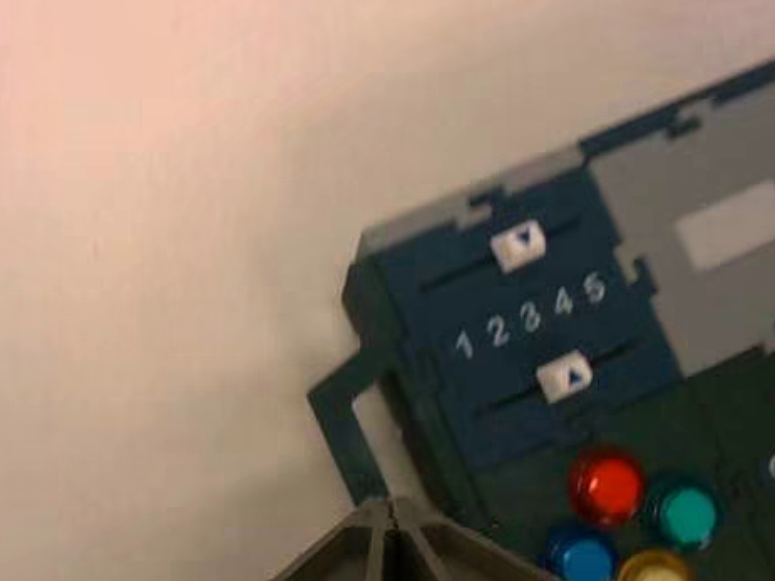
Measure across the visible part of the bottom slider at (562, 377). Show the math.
Physical span ≈ 2.0 cm
Edge pixels: (540, 389), (588, 365)
Span in pixels = √((588 − 540)² + (389 − 365)²) = 54 px
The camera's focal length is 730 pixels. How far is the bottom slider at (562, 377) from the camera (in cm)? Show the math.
Distance = focal length × physical span / span in pixels = 730 × 2.0 / 54 = 27.0 cm
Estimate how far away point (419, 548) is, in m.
0.11
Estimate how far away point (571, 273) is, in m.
0.30
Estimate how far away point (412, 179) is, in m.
0.39
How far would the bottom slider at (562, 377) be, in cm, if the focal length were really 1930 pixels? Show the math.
Distance = focal length × physical span / span in pixels = 1930 × 2.0 / 54 = 71.5 cm
